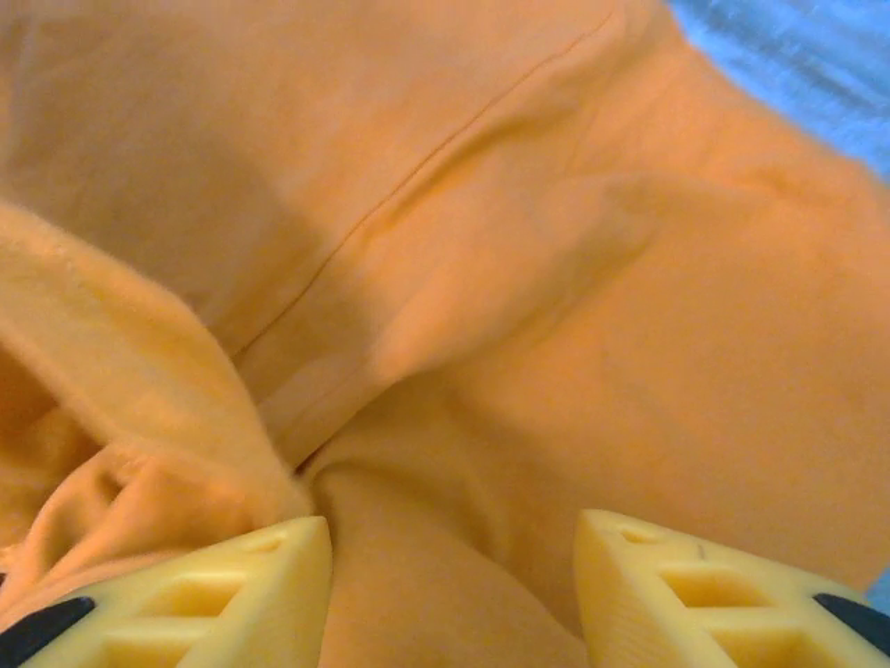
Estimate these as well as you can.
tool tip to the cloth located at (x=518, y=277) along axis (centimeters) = 14.7
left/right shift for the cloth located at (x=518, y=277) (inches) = right by 1.2
